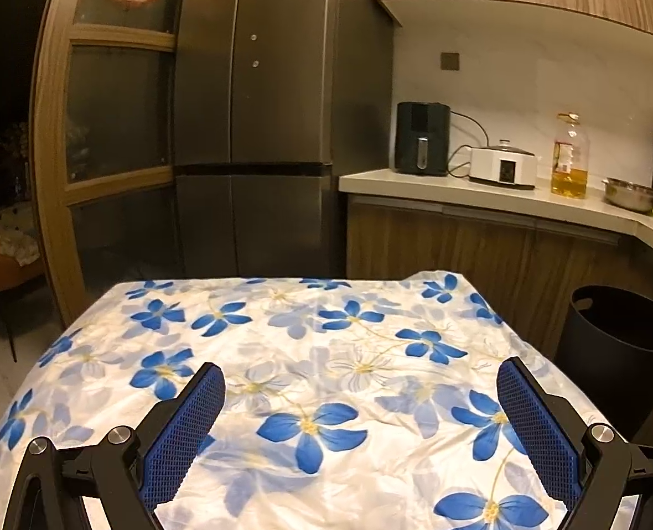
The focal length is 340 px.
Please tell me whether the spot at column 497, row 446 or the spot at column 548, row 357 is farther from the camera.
spot at column 548, row 357
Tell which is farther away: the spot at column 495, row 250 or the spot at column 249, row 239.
spot at column 249, row 239
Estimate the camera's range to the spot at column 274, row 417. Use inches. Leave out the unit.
12.4
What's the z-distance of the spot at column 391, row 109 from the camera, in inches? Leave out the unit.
56.9
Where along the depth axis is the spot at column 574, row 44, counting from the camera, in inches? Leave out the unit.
37.5
